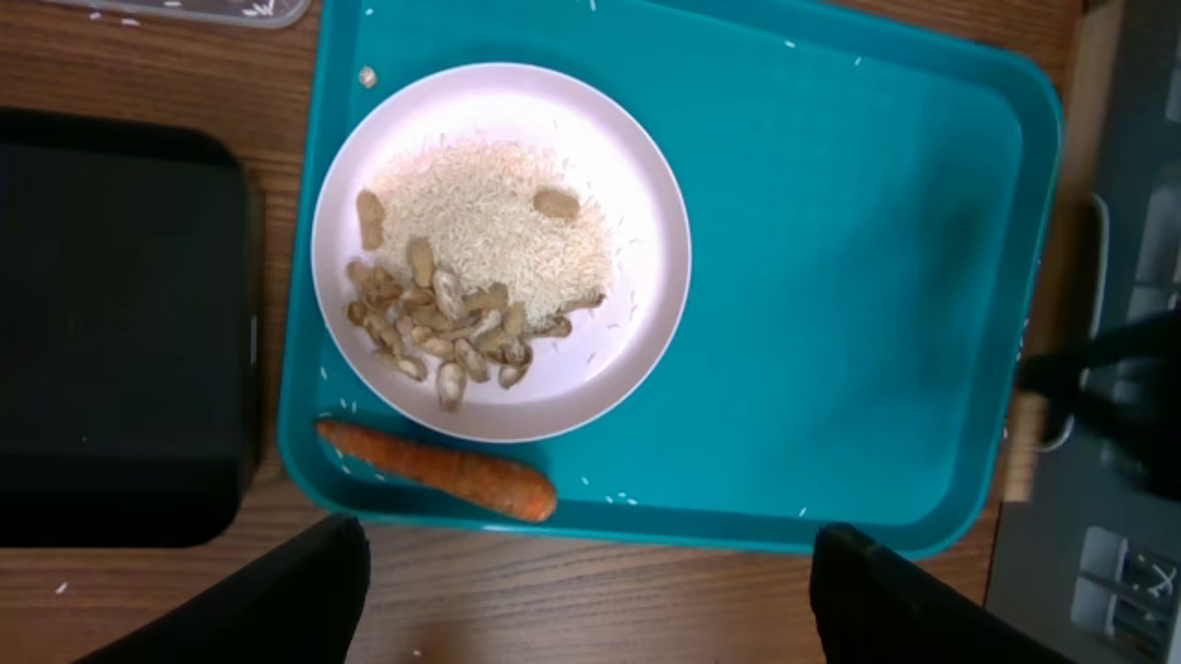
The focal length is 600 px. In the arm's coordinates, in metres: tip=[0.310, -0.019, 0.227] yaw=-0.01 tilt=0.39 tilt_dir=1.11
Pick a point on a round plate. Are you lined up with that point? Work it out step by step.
Round plate: pixel (493, 102)
Going straight down, the gripper lands at: (514, 354)
Error right in the picture: about -0.010 m
Error up in the picture: about 0.126 m
Picture right, in the arm's axes = (cos(yaw), sin(yaw)) = (cos(-0.01), sin(-0.01)) = (1.000, -0.010)
Picture up, in the arm's axes = (-sin(yaw), cos(yaw)) = (0.010, 1.000)
Move = error right * picture right + error up * picture up = -0.010 * (1.000, -0.010) + 0.126 * (0.010, 1.000) = (-0.009, 0.126) m
New position = tip + move = (0.310, -0.019) + (-0.009, 0.126) = (0.301, 0.107) m
Distance to move = sqrt((-0.009)^2 + 0.126^2) = 0.126 m
Lined up (within 0.02 m)? 0.126 >= 0.02, so no
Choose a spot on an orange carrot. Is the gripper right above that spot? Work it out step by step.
Orange carrot: pixel (486, 480)
Going straight down, the gripper lands at: (514, 354)
Error right in the picture: about -0.015 m
Error up in the picture: about -0.062 m
Picture right, in the arm's axes = (cos(yaw), sin(yaw)) = (cos(-0.01), sin(-0.01)) = (1.000, -0.010)
Picture up, in the arm's axes = (-sin(yaw), cos(yaw)) = (0.010, 1.000)
Move = error right * picture right + error up * picture up = -0.015 * (1.000, -0.010) + (-0.062) * (0.010, 1.000) = (-0.016, -0.062) m
New position = tip + move = (0.310, -0.019) + (-0.016, -0.062) = (0.294, -0.081) m
Distance to move = sqrt((-0.016)^2 + (-0.062)^2) = 0.064 m
Lined up (within 0.02 m)? 0.064 >= 0.02, so no
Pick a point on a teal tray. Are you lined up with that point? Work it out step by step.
Teal tray: pixel (855, 131)
Going straight down, the gripper lands at: (514, 354)
Error right in the picture: about 0.194 m
Error up in the picture: about 0.125 m
Picture right, in the arm's axes = (cos(yaw), sin(yaw)) = (cos(-0.01), sin(-0.01)) = (1.000, -0.010)
Picture up, in the arm's axes = (-sin(yaw), cos(yaw)) = (0.010, 1.000)
Move = error right * picture right + error up * picture up = 0.194 * (1.000, -0.010) + 0.125 * (0.010, 1.000) = (0.195, 0.123) m
New position = tip + move = (0.310, -0.019) + (0.195, 0.123) = (0.505, 0.104) m
Distance to move = sqrt(0.195^2 + 0.123^2) = 0.231 m
Lined up (within 0.02 m)? 0.231 >= 0.02, so no
